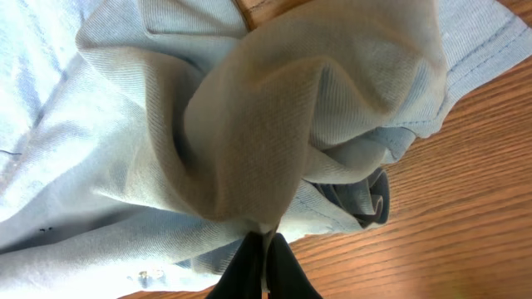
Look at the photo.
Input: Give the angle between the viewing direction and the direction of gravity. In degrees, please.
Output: around 33°
